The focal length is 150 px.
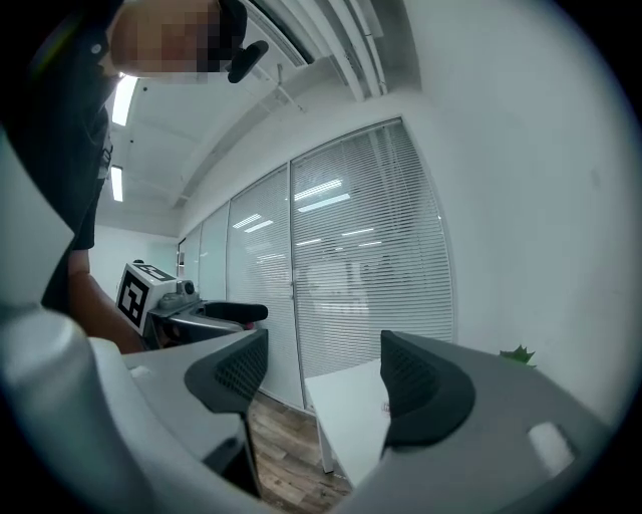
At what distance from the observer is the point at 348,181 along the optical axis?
1.109m

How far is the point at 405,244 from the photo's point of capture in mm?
878

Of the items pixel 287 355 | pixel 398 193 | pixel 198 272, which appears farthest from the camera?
pixel 198 272

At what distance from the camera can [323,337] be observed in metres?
1.072

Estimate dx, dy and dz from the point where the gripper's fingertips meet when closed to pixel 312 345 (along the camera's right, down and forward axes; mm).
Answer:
(-63, 675, 1000)

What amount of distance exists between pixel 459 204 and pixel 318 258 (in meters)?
1.029

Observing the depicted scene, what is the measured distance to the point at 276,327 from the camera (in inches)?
50.70

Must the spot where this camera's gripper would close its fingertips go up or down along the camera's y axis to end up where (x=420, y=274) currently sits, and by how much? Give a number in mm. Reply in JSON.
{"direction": "down", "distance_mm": 68}

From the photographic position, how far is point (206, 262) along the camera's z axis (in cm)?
224.3

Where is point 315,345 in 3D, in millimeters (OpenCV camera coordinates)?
(-45, 720, 1094)

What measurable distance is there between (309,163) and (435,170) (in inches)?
42.10

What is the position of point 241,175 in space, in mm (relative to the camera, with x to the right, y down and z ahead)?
(-1167, -1159, 1924)

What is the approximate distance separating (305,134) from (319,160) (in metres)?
0.460

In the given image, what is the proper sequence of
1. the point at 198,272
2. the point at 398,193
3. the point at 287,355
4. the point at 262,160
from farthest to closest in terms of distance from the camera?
1. the point at 198,272
2. the point at 262,160
3. the point at 287,355
4. the point at 398,193

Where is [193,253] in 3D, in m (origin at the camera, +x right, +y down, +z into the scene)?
(-2.783, -0.024, 2.733)

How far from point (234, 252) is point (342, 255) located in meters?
1.423

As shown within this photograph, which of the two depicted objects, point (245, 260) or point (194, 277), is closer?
point (245, 260)

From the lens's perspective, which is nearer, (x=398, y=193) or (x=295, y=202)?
(x=398, y=193)

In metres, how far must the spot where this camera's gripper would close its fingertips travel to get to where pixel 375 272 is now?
0.918

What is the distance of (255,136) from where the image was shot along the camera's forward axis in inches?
76.10

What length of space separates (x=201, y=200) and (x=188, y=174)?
0.738 m

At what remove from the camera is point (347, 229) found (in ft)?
3.527

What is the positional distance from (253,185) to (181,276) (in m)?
3.866

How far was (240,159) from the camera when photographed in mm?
2039

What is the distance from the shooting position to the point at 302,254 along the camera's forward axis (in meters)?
1.243

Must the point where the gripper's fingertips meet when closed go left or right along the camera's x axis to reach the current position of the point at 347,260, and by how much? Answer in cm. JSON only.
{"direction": "right", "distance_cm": 19.1}

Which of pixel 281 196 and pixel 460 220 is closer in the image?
pixel 460 220
